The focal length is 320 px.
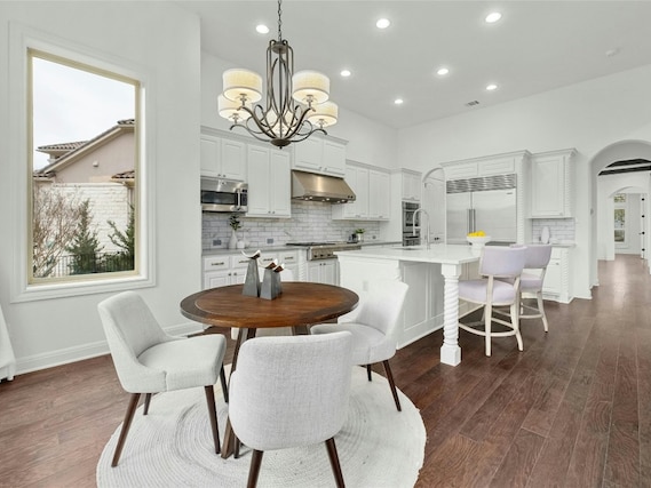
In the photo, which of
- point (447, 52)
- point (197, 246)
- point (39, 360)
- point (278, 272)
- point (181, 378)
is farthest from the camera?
point (447, 52)

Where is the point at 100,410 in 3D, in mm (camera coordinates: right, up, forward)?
(-1420, -1054, 2060)

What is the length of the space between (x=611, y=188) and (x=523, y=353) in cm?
1040

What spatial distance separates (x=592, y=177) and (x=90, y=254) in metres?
7.40

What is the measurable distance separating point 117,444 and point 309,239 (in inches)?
169

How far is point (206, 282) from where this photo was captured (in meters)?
3.82

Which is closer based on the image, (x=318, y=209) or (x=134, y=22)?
(x=134, y=22)

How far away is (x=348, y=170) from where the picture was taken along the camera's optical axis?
5.93m

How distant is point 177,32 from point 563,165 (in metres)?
5.69

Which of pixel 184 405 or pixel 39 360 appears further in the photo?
pixel 39 360

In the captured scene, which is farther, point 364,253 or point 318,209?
point 318,209

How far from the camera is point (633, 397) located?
83.6 inches

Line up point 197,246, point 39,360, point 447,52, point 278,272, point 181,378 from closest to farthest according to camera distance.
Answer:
point 181,378
point 278,272
point 39,360
point 197,246
point 447,52

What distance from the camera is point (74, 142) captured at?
297 centimetres

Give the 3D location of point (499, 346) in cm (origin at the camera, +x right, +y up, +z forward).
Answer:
(167, -99, 307)

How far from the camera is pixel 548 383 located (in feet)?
7.68

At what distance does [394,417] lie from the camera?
1917 millimetres

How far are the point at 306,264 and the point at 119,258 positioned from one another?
7.63 feet

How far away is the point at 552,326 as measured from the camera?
3701mm

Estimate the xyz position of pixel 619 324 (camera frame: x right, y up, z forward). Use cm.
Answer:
(344, -94, 372)

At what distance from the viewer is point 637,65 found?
15.2 ft

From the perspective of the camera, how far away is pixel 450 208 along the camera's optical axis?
6.17 metres

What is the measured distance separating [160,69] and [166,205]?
135 cm
